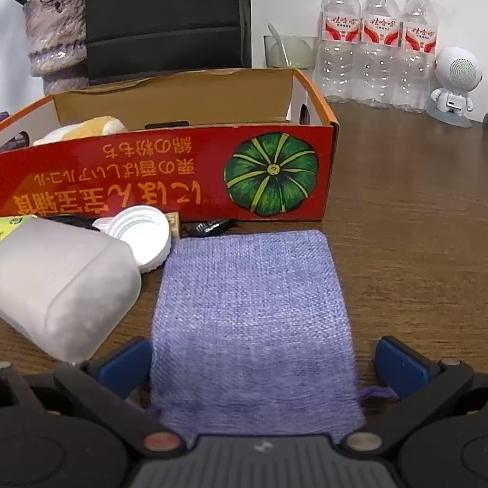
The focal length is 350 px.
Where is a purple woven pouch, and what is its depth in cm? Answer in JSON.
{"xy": [249, 319], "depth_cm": 16.4}
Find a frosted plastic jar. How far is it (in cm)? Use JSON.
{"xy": [55, 291], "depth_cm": 13.1}
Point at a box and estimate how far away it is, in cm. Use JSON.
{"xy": [143, 178], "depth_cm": 20.9}
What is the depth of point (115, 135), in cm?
18.7
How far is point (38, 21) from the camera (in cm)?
36.7
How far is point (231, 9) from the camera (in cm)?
37.1
